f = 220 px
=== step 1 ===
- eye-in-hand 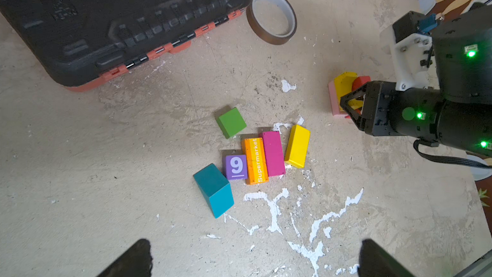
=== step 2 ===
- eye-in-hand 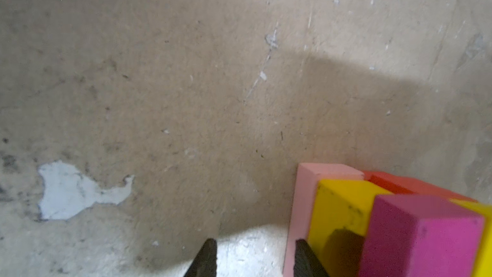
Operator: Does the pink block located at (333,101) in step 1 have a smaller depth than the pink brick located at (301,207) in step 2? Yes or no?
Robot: no
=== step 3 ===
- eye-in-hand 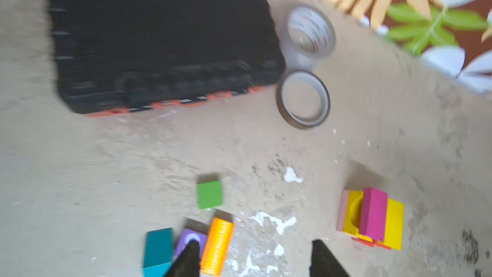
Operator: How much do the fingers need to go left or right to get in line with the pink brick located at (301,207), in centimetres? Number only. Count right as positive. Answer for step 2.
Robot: +2.3
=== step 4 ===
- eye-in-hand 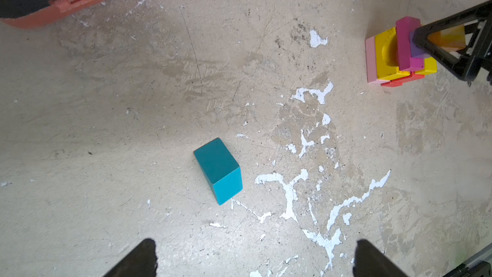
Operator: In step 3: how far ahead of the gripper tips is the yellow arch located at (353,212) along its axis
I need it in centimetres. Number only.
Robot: 16.8
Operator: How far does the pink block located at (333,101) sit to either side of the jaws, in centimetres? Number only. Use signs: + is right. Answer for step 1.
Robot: +14.6
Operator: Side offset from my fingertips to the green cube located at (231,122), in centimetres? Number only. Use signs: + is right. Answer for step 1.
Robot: -2.9
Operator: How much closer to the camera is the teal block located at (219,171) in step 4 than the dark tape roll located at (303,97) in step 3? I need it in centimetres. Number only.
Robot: 16.8
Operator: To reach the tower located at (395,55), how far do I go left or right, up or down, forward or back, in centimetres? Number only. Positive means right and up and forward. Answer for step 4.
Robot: [+19.0, +4.3, +23.6]
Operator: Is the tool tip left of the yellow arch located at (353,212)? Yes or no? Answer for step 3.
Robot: yes
